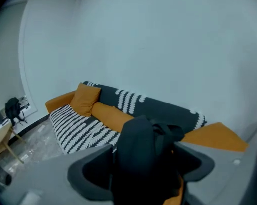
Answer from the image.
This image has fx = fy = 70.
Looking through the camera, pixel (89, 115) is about 80.8 centimetres away.
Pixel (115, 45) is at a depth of 63.1 centimetres.
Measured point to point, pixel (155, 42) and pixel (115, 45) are 38.2 centimetres apart.
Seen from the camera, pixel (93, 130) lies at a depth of 62.9 centimetres.
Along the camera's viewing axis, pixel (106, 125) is 68.4 centimetres out.
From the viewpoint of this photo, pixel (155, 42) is 43.5 centimetres away.
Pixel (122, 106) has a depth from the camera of 69.9 centimetres.
